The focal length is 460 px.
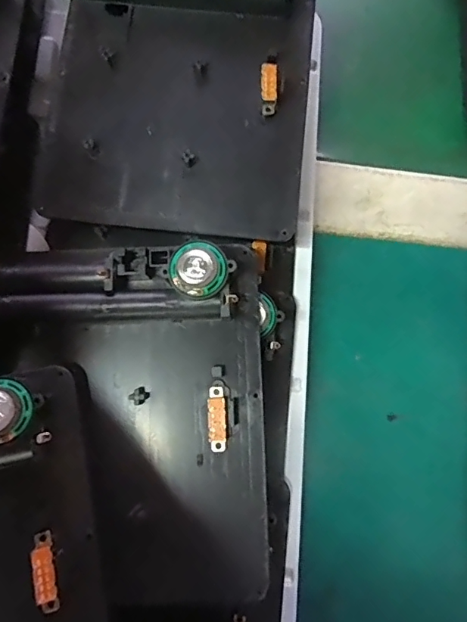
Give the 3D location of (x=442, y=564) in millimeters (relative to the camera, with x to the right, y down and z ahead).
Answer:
(99, 120, 232)

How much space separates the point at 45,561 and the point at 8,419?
0.160ft

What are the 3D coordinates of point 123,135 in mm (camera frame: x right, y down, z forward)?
(-48, -77, 197)

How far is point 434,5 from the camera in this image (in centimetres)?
27.2

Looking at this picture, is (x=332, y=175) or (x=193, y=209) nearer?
(x=193, y=209)

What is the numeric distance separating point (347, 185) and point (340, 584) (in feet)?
0.643

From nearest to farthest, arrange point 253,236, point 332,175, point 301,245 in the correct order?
point 253,236 → point 301,245 → point 332,175

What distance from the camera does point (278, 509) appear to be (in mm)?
200

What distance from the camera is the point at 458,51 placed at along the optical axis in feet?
0.888

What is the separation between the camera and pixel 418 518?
9.15 inches

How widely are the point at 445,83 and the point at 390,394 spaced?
0.609 ft

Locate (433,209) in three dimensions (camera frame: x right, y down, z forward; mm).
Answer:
(108, -55, 250)

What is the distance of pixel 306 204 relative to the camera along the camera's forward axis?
224 mm

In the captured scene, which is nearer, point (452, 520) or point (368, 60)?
point (452, 520)

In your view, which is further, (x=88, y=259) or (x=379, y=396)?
(x=379, y=396)

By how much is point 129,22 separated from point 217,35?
41mm

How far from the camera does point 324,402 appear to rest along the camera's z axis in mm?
230

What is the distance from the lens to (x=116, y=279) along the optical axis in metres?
0.180

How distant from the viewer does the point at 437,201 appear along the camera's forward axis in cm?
25.0

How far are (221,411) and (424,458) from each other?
12.0 cm

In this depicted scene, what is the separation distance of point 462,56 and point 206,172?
0.621 feet

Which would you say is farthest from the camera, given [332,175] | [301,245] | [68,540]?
[332,175]

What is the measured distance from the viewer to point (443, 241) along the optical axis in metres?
0.248
